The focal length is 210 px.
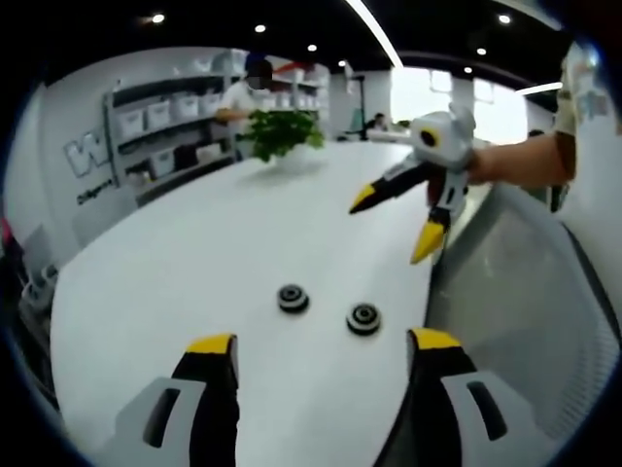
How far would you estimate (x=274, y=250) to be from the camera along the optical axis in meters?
0.395

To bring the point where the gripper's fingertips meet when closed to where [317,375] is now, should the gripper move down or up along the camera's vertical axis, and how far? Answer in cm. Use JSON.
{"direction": "down", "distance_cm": 9.0}

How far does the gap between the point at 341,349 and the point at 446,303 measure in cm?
18.3

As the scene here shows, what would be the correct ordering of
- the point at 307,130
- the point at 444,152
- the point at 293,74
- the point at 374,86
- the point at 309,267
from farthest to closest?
1. the point at 374,86
2. the point at 293,74
3. the point at 307,130
4. the point at 309,267
5. the point at 444,152

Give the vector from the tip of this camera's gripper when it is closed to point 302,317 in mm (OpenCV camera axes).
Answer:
(-23, 45, 146)

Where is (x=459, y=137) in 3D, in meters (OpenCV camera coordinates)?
(0.157, -0.113, 0.170)

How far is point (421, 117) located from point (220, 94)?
2514mm

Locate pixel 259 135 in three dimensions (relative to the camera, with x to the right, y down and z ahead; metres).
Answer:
(-0.238, -0.429, 0.759)

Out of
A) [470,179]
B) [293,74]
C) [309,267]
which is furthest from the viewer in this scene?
[293,74]

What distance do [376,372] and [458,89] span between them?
18.194ft

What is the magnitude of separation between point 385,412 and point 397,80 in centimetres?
545.6

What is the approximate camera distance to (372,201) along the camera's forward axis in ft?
0.903

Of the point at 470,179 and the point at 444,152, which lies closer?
the point at 444,152

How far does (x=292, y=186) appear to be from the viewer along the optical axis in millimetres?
709

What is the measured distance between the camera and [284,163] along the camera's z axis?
847mm

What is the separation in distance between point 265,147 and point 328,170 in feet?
0.946

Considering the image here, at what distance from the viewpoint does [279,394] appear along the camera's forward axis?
173mm

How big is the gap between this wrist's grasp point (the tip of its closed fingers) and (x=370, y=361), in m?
0.131

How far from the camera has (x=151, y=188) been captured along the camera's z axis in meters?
1.535

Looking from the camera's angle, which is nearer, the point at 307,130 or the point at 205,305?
the point at 205,305

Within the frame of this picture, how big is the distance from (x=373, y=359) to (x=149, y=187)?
227.7 centimetres

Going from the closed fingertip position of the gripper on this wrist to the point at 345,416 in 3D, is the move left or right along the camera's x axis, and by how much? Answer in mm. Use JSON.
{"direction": "right", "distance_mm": 24}

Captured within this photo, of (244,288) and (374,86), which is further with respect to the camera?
(374,86)

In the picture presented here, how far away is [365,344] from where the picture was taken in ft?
0.722

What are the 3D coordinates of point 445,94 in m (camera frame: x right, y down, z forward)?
(2.935, -3.313, 3.200)

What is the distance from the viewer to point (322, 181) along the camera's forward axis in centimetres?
73.4

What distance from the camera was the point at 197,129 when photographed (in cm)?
214.8
